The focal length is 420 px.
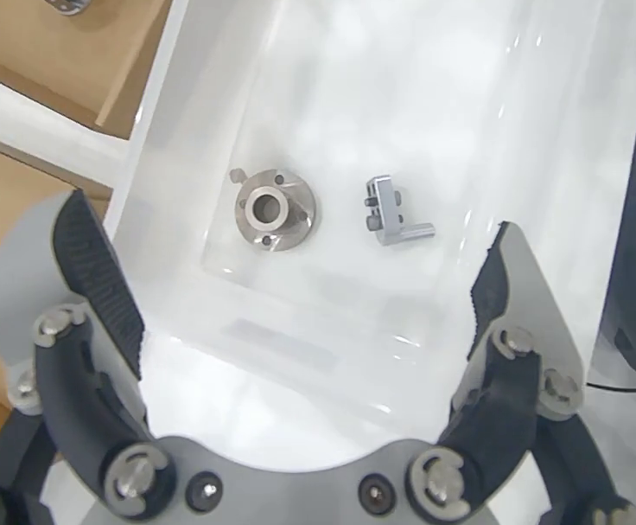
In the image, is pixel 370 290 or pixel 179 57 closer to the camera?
pixel 179 57

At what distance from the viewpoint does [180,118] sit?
23.6 cm

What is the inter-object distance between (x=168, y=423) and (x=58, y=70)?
28.4 centimetres

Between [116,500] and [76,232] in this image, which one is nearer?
[116,500]

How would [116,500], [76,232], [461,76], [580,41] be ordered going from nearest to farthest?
[116,500]
[76,232]
[580,41]
[461,76]

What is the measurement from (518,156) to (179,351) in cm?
25.5

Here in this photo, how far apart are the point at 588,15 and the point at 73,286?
0.243m

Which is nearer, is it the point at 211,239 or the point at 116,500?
the point at 116,500

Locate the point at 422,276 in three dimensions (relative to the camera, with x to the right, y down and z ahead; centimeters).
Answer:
(6.5, 0.8, 27.0)

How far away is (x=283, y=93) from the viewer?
274mm

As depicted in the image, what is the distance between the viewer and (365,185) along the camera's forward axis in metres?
0.270

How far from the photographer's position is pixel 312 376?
0.282 m

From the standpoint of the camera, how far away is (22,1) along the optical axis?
288mm

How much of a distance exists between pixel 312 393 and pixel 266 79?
0.214 meters

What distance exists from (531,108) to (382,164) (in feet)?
0.308

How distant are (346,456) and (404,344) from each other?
81mm

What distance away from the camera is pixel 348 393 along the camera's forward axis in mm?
280

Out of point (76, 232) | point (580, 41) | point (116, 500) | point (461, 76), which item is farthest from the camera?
point (461, 76)

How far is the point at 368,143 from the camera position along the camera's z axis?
26.9 centimetres

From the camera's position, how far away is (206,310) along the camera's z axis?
0.288 meters

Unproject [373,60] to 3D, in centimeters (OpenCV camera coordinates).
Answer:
(3.8, -13.3, 26.4)

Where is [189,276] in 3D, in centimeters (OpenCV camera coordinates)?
(-9.0, 1.0, 28.9)

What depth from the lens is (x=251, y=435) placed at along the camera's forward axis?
29.0 cm
